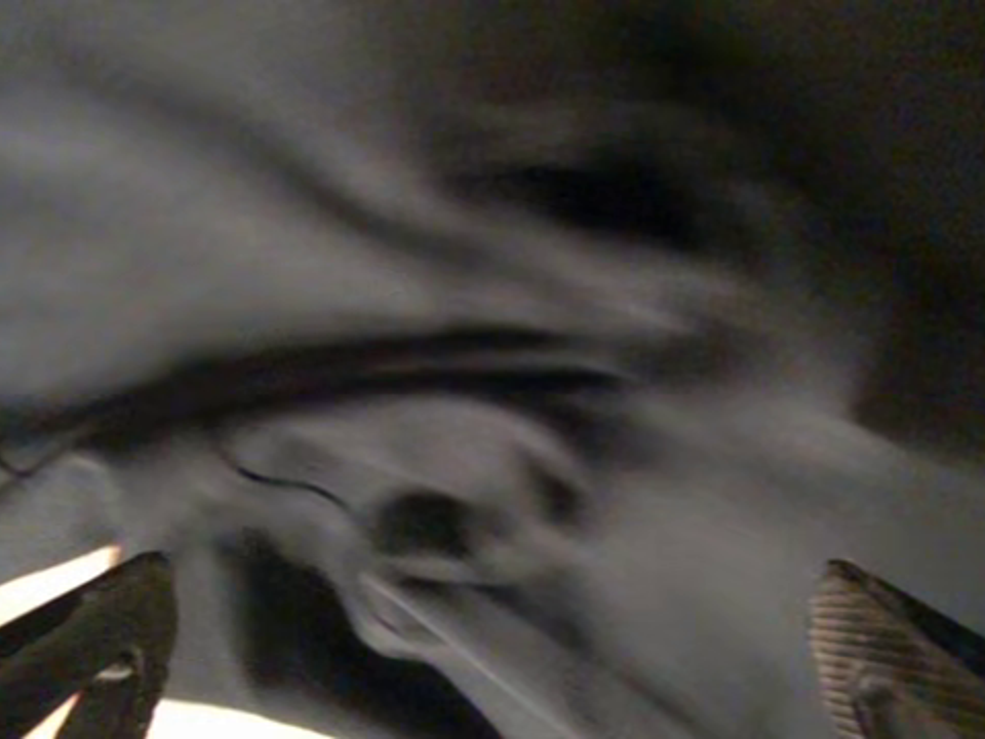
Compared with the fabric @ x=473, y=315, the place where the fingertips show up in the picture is lower.
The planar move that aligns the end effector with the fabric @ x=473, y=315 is 0.004 m to the left and 0.022 m up.
